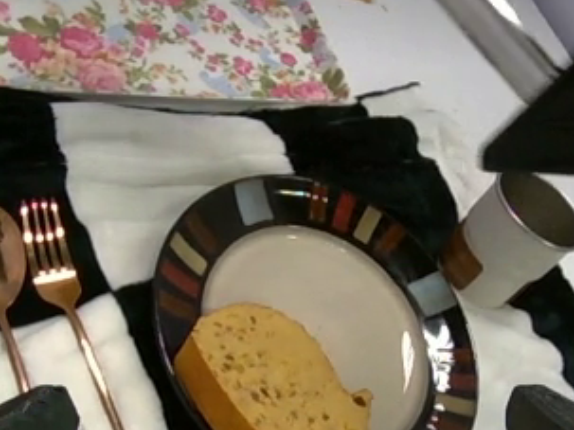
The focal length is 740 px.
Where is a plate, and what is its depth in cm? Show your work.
Pixel: (292, 243)
Edges: (161, 248), (472, 417)
Size in pixels = √((472 - 161)² + (417 - 248)²) = 354 px
Physical size ≈ 22.0 cm
Distance from the camera = focal length · physical size / size in pixels = 740 · 22.0 / 354 = 46.0 cm
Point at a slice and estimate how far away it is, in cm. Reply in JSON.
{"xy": [254, 370], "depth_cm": 38.7}
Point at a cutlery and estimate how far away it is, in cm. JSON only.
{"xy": [55, 279], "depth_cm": 39.6}
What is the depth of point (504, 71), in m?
0.354
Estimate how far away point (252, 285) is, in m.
0.454
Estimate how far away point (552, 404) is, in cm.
12.6
